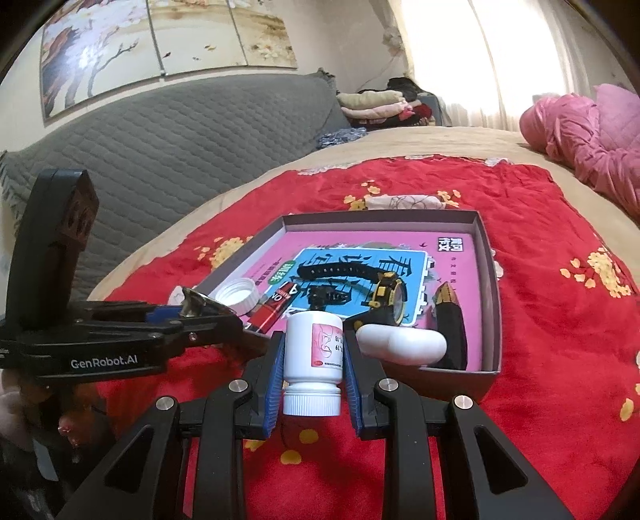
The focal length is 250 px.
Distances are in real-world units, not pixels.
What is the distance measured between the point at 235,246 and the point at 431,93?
8.894ft

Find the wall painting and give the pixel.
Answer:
(160, 44)

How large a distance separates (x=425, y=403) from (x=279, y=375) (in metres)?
0.06

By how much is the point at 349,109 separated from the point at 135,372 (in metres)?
2.09

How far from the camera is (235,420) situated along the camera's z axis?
65mm

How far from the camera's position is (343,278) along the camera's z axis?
265mm

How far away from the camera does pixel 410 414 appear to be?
0.06 m

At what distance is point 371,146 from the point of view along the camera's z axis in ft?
3.28

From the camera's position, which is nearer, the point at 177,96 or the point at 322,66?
the point at 177,96

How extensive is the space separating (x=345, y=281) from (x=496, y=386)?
0.18m

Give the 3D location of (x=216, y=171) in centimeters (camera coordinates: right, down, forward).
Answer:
(-39.6, -41.1, 86.6)

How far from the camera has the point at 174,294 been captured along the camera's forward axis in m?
0.31

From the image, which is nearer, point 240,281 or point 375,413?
point 375,413

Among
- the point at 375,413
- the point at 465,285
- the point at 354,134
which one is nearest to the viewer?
the point at 375,413

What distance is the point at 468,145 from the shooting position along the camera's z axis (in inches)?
29.18

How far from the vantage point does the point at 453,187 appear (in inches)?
15.76

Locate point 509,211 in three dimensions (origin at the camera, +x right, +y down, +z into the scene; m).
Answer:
(0.301, -0.097, 0.287)

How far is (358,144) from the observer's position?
1.12m
